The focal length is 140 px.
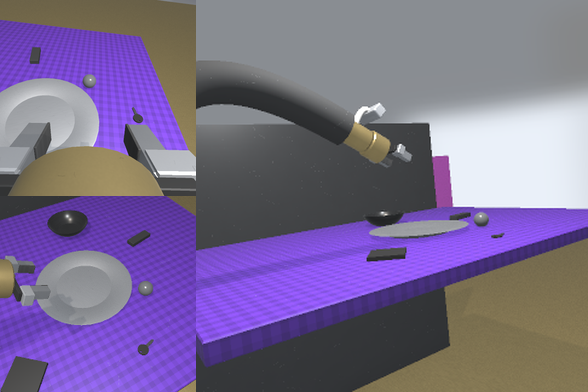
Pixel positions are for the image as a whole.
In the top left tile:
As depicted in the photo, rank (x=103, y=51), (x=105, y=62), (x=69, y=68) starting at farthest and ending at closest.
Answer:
(x=103, y=51)
(x=105, y=62)
(x=69, y=68)

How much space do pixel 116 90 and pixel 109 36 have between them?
1.160 ft

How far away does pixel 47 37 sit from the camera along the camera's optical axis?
57.1cm

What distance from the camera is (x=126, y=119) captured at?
359mm

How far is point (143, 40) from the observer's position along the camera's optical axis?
7.168ft

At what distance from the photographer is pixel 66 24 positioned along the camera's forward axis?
2212 millimetres

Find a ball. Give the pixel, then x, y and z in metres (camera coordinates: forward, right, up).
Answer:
(89, 80), at (0.382, -0.025, 0.047)

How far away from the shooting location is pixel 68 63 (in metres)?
0.476

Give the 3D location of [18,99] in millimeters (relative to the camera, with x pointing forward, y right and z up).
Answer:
(337, -202, -4)

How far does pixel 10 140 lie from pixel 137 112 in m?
0.308

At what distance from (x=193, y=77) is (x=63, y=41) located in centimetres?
168.7

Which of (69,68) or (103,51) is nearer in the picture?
(69,68)

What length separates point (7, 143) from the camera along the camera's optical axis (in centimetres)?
26.7

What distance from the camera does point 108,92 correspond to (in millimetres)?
410

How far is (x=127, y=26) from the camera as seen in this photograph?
2460 mm

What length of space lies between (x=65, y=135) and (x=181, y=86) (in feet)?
5.240

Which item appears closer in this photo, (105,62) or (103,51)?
(105,62)

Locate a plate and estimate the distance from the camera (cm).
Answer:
(37, 107), 33.5 cm

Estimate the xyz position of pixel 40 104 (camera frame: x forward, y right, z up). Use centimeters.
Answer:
(34.1, -14.7, -1.7)

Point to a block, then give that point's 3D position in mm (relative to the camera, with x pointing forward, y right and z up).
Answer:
[35, 55], at (454, -213, 143)

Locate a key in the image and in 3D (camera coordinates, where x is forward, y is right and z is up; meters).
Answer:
(137, 117), at (0.364, 0.101, -0.049)
